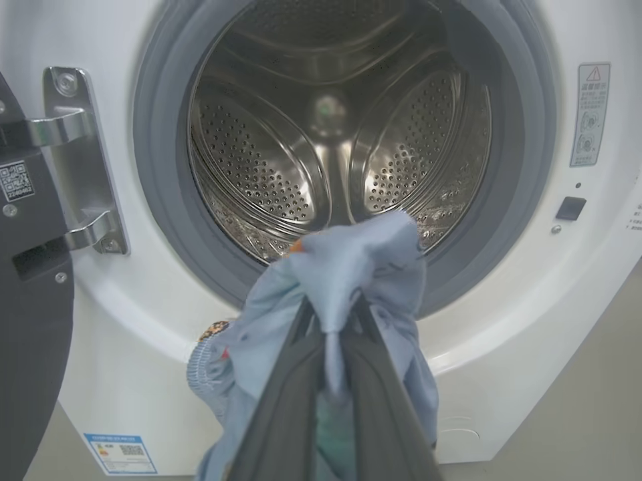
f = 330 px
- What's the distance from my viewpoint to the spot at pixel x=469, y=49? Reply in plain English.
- In camera coordinates, the spot at pixel x=469, y=49 has a depth of 9.0 in.
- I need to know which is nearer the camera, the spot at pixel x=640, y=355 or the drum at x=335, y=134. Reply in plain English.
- In this photo, of the spot at pixel x=640, y=355 and the drum at x=335, y=134, the one closer to the camera is the drum at x=335, y=134.
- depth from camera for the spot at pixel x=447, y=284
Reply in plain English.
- The range from the camera to the spot at pixel x=447, y=284 is 13.3 in.
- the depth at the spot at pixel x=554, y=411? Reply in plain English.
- The spot at pixel x=554, y=411 sits 24.6 in from the camera.
